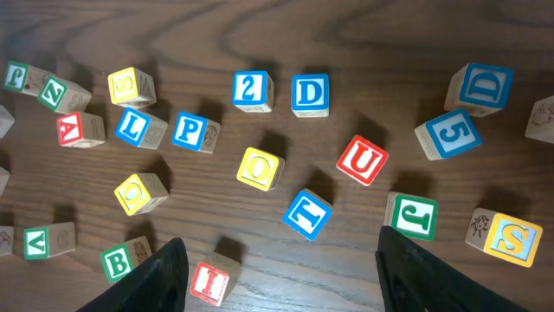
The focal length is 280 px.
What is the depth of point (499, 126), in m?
0.226
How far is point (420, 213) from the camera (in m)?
0.207
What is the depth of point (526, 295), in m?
0.215
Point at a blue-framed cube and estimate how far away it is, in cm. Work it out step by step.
Location: (310, 83)
Opposite edges: (291, 95), (328, 95)
Span in the image = 328 - 291 = 37 px
Real span ≈ 3.0 cm
Distance = focal length * real span / span in the image = 280 * 3.0 / 37 = 22.7 cm
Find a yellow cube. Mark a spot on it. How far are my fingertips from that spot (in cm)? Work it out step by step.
Where the fingertips would meet: at (273, 257), depth ≈ 9.5 cm
Yellow cube: at (262, 165), depth ≈ 23.5 cm
Forward = object depth - fingertip depth = 23.5 - 9.5 = 14.0 cm
Right of the fingertips ≈ -0.9 cm
Down from the fingertips ≈ -2.5 cm
Distance = sqrt(forward^2 + right^2 + down^2) = sqrt(14.0^2 + (-0.9)^2 + (-2.5)^2) = 14.2 cm
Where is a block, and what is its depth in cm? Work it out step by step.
Location: (503, 235)
Opposite edges: (496, 256), (510, 216)
Span in the image = sqrt((510 - 496)^2 + (256 - 216)^2) = 42 px
Real span ≈ 3.0 cm
Distance = focal length * real span / span in the image = 280 * 3.0 / 42 = 20.0 cm
